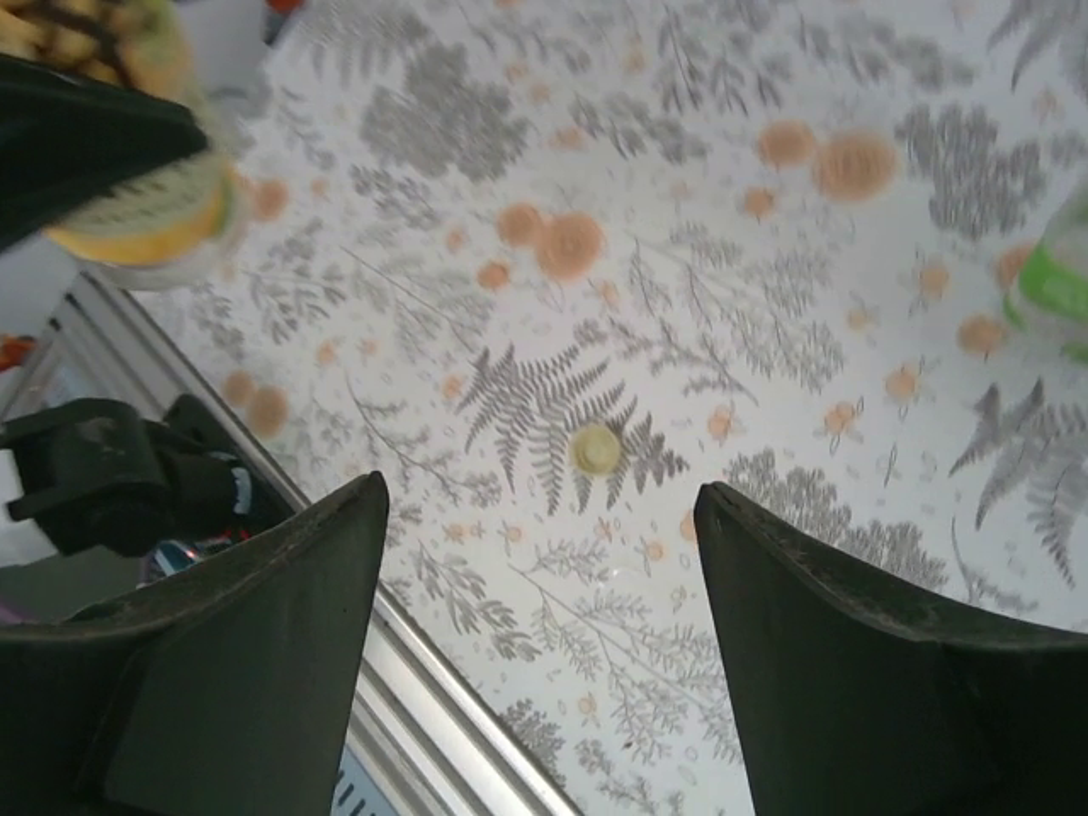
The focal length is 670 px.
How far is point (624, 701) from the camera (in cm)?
37.3
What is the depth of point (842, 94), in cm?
38.3
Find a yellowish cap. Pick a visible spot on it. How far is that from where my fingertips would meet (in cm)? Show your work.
Where the fingertips would meet: at (539, 491), depth ≈ 14.9 cm
Yellowish cap: at (594, 449), depth ≈ 40.6 cm
Ahead = object depth − fingertip depth = 40.6 − 14.9 = 25.7 cm
Right of the fingertips ≈ 3.0 cm
Down from the fingertips ≈ 0.8 cm
Total distance = √(ahead² + right² + down²) = √(25.7² + 3.0² + 0.8²) = 25.9 cm
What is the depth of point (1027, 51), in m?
0.348
